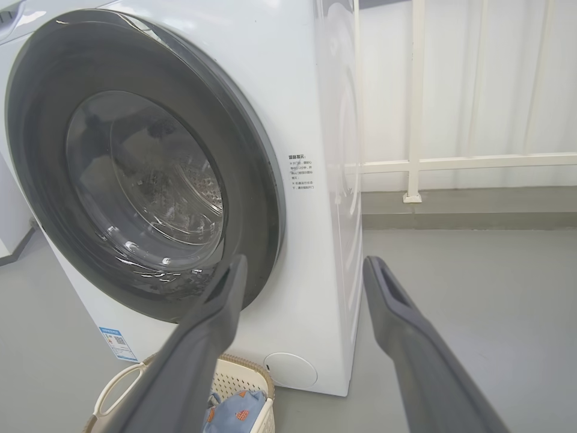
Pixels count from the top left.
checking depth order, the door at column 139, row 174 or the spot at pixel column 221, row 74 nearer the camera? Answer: The spot at pixel column 221, row 74.
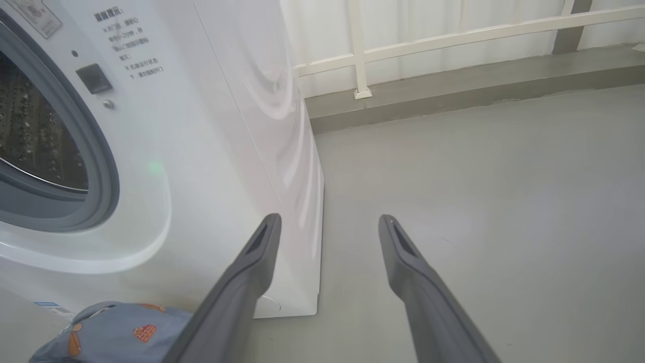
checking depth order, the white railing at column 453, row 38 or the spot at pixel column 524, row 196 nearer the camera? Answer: The spot at pixel column 524, row 196.
